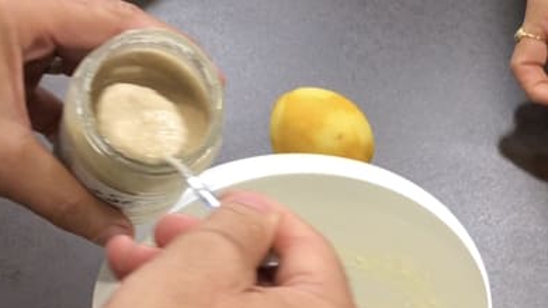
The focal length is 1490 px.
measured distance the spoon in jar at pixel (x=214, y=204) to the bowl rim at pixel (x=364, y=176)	134 millimetres
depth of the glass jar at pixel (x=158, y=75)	791 millimetres
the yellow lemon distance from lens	945 millimetres
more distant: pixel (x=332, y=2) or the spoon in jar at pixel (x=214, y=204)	pixel (x=332, y=2)
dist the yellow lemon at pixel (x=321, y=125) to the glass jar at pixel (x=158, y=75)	183 millimetres
